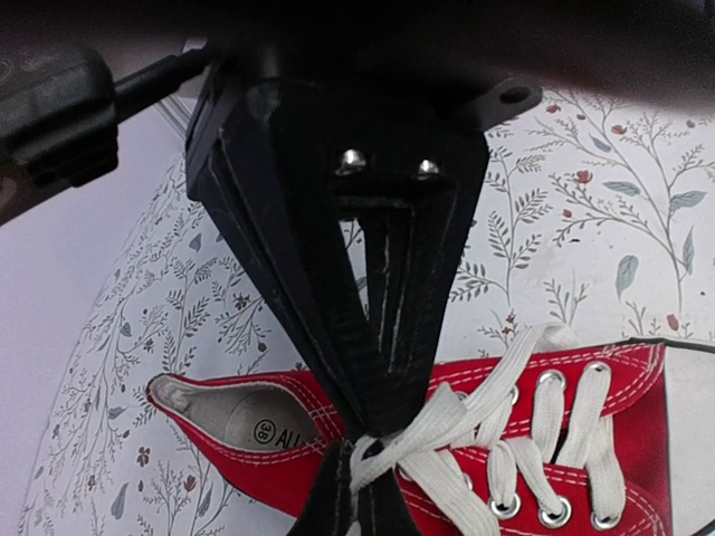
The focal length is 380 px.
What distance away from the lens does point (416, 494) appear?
99 mm

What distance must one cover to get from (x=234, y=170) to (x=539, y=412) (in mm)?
107

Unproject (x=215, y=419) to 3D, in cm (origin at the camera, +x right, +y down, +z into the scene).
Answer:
(-7.0, 7.9, 17.2)

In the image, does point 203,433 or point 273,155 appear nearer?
point 273,155

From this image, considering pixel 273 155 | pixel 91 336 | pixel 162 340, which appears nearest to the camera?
pixel 273 155

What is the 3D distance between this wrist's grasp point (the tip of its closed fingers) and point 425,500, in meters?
0.028

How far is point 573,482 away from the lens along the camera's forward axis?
8.5 centimetres

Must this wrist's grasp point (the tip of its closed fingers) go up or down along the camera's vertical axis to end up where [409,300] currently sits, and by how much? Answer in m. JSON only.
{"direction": "up", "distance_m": 0.043}

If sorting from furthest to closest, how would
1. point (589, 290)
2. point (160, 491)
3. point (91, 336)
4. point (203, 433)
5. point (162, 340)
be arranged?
point (91, 336) > point (162, 340) > point (160, 491) > point (589, 290) > point (203, 433)

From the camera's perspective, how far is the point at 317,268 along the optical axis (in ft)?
0.238

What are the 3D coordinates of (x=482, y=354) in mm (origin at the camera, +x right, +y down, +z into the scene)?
(61, 44, 171)

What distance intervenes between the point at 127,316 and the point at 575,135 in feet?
1.444

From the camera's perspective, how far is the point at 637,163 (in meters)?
0.185

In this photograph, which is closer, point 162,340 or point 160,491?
point 160,491

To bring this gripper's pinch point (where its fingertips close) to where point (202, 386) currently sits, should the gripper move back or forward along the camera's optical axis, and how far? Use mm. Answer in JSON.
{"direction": "forward", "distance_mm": 55}

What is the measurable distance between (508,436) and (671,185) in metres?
0.179

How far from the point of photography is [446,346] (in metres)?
0.182

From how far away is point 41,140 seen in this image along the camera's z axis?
0.154ft

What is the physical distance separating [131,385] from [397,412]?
0.956ft

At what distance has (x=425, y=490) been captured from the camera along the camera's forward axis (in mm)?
95

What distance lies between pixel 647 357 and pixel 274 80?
5.19 inches

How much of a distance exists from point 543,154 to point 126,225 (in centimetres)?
54.3

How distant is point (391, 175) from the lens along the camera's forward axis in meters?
0.080

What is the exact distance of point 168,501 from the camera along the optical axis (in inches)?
7.62

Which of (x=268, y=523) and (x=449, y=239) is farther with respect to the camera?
(x=268, y=523)

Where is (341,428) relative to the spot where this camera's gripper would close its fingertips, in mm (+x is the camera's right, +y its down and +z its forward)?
(-5, 3, 25)

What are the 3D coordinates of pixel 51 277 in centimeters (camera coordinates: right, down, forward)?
(-38.3, 1.8, 37.8)
